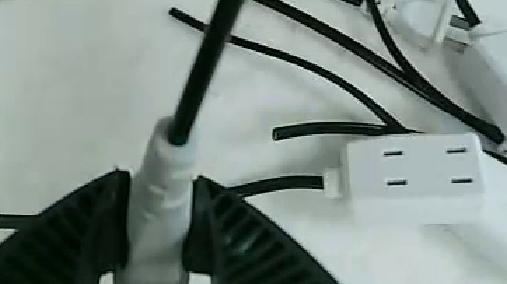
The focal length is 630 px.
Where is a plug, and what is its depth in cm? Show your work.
Location: (151, 255)
Opposite edges: (129, 205), (190, 214)
Apparent size = √((190 - 129)² + (214 - 205)²) = 62 px
Actual size ≈ 1.2 cm
Depth = focal length · actual size / apparent size = 630 · 1.2 / 62 = 12.2 cm
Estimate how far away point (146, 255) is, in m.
0.123
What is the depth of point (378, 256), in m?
0.246
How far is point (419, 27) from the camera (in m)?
0.279
